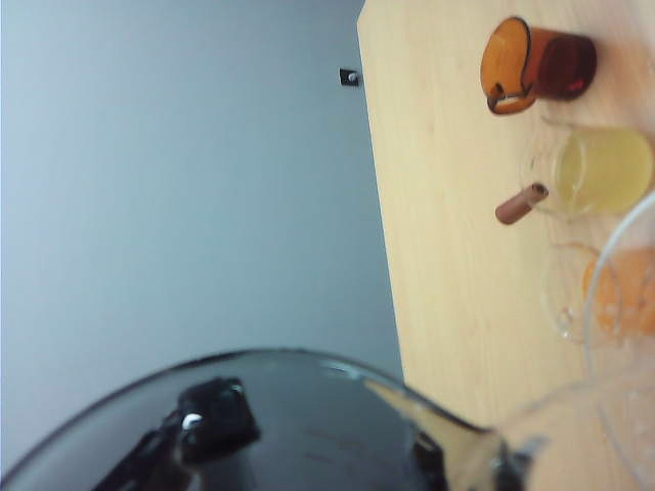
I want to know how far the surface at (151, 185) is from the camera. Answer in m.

In this image, the depth of the surface at (151, 185) is roughly 1.64 m.

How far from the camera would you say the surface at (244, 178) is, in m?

The distance between the lens and the surface at (244, 178) is 1.79 m.

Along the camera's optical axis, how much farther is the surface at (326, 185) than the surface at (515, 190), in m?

With the surface at (515, 190) set to zero depth, the surface at (326, 185) sits at 1.49 m.

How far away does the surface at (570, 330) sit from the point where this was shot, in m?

Seen from the camera, the surface at (570, 330) lies at a depth of 0.29 m.

